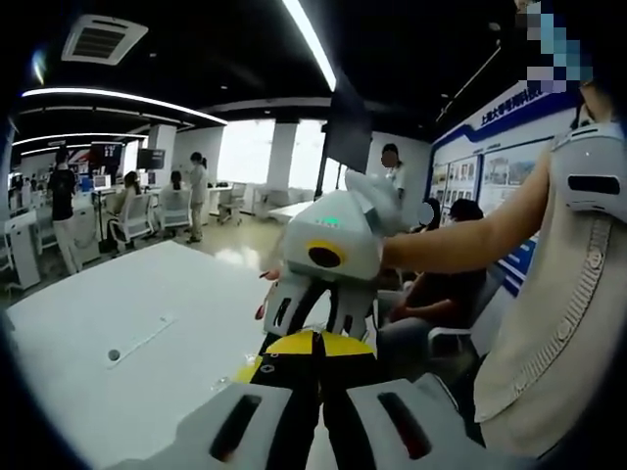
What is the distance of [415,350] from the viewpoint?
0.83m

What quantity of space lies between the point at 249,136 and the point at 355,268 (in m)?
5.78

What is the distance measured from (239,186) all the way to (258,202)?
649 millimetres

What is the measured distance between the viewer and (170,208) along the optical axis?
2353mm

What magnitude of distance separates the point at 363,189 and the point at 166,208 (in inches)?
120.04

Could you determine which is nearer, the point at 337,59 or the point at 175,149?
the point at 337,59

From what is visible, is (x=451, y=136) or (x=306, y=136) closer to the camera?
(x=451, y=136)

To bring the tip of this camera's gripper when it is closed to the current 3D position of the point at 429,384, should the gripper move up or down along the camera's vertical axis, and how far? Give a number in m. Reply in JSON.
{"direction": "down", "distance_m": 0.215}

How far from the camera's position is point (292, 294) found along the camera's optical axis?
0.17m

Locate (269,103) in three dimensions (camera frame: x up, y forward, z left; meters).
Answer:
(2.780, 3.654, 1.011)

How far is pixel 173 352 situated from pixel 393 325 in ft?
3.23

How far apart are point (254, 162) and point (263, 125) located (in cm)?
102.7

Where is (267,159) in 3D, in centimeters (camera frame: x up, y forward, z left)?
(193.5, 493.5, 127.2)

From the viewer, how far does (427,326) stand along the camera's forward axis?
2.847ft

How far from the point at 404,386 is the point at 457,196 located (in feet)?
10.25

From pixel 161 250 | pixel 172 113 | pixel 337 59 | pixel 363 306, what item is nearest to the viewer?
pixel 363 306

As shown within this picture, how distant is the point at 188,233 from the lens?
3185 mm

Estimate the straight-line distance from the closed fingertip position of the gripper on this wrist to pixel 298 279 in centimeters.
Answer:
5.4

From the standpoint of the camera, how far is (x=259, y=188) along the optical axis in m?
4.92

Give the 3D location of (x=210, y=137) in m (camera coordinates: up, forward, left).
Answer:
(2.780, 4.863, 3.072)

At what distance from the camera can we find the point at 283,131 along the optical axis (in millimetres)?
4759

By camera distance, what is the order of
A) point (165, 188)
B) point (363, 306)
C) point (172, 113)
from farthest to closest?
1. point (172, 113)
2. point (165, 188)
3. point (363, 306)

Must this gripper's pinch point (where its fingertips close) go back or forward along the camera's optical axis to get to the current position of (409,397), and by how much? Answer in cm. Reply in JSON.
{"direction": "back", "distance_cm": 8.1}

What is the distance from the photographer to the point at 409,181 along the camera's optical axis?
4201mm

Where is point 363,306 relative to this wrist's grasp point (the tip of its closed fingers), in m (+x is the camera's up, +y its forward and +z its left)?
(-0.008, 0.034, -0.040)

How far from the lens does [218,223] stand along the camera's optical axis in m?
4.21

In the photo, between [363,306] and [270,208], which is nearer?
[363,306]
